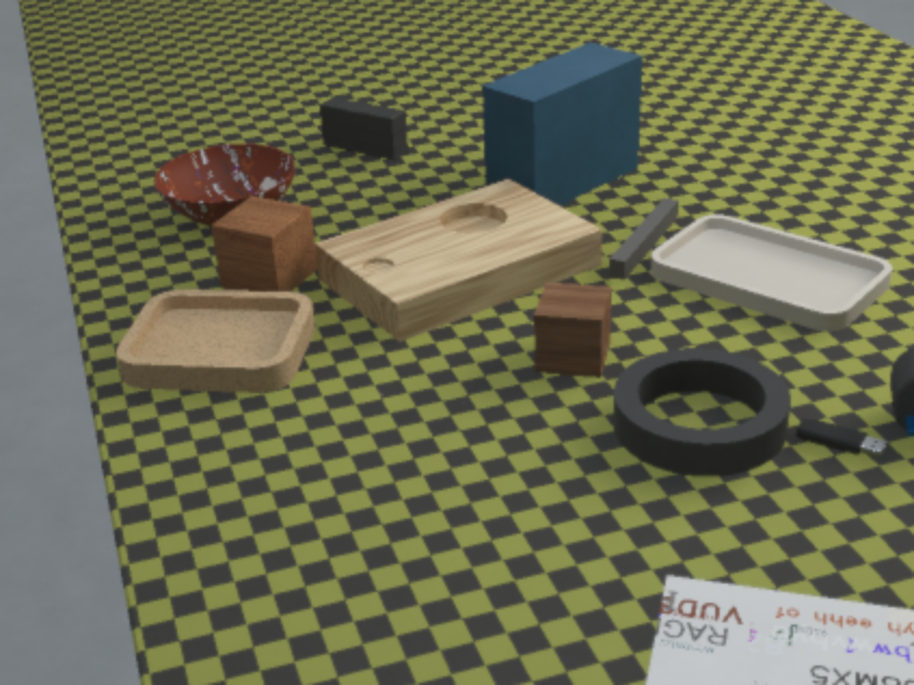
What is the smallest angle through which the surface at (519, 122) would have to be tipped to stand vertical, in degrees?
0°
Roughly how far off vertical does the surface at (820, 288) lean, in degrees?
90°
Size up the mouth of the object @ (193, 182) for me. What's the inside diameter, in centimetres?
11.5 cm
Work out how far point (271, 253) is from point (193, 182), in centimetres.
20.7 cm
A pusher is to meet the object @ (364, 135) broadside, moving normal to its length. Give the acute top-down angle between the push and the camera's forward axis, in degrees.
32°
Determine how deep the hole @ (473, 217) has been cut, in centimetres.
1.2 cm
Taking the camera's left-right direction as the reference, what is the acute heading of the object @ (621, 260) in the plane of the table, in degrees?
62°
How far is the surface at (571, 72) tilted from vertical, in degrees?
89°
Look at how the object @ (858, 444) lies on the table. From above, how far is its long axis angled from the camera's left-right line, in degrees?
31°
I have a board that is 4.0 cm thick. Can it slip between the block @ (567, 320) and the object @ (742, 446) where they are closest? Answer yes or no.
No
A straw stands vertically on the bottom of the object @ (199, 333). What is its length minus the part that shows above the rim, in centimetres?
1.1 cm
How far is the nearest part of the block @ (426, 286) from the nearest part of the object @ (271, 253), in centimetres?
0.9 cm
